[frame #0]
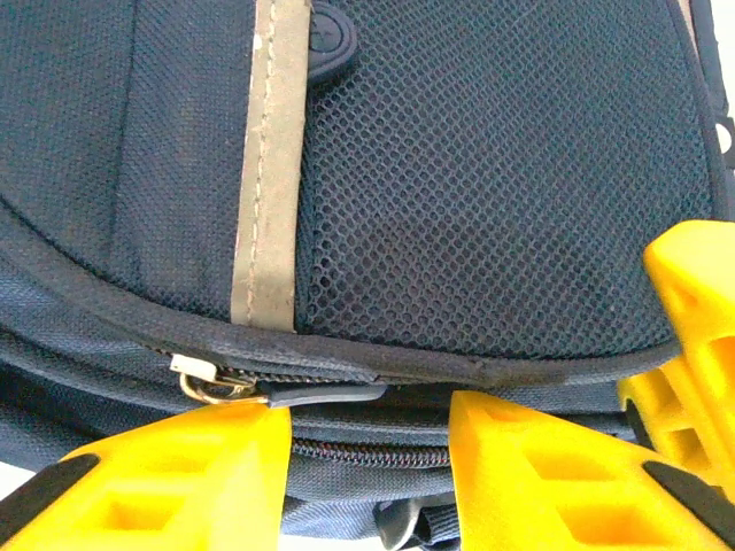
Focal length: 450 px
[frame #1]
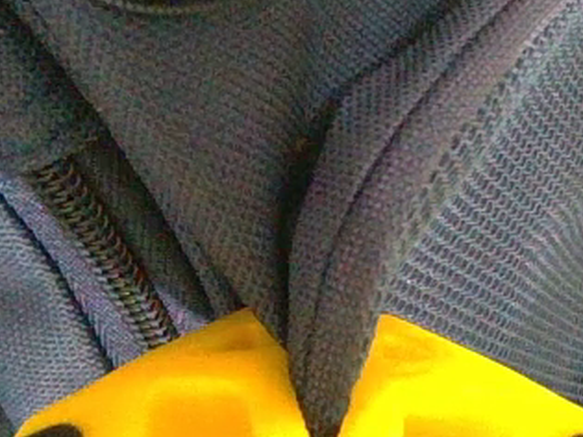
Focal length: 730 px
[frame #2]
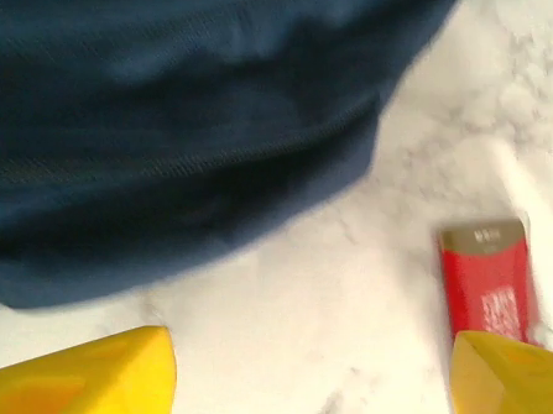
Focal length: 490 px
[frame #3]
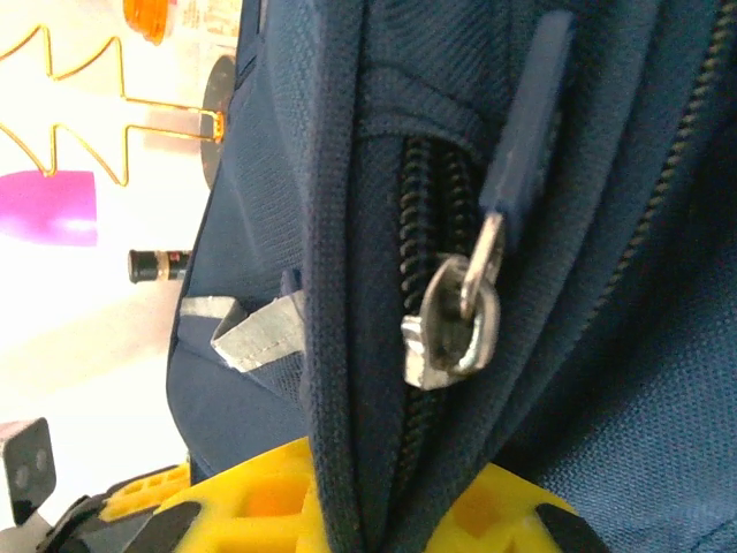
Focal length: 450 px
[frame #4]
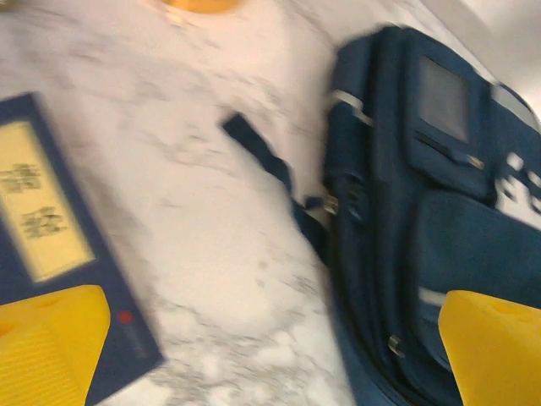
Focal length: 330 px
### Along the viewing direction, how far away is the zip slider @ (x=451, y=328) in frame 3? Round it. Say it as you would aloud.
Two inches

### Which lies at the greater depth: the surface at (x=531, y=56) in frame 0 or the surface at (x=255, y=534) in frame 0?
The surface at (x=531, y=56) in frame 0

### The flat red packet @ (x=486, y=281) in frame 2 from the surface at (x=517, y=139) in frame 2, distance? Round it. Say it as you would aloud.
Five inches

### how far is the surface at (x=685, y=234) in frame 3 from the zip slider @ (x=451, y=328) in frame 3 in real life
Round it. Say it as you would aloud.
Two inches

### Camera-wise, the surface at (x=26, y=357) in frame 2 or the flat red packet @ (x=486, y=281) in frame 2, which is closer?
The surface at (x=26, y=357) in frame 2

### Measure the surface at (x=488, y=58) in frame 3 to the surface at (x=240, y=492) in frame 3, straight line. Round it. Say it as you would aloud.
Three inches

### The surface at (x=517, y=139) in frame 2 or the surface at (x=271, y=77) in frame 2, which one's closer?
The surface at (x=271, y=77) in frame 2

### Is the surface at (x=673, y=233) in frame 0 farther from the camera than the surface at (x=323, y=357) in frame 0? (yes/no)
Yes

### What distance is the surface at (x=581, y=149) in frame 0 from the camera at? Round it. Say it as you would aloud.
Four inches

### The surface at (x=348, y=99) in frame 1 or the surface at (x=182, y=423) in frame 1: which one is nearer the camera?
The surface at (x=182, y=423) in frame 1

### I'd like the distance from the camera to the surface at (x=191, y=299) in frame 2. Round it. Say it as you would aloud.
Eight inches

